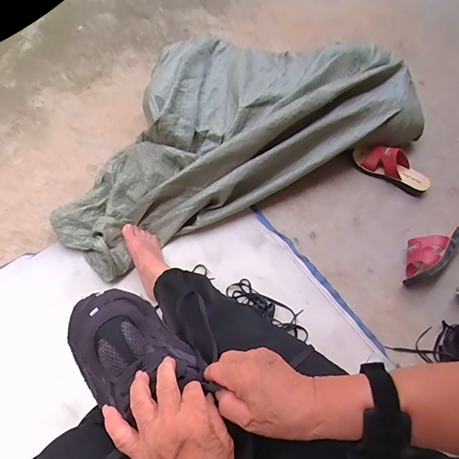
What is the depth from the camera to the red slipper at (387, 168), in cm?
99.1
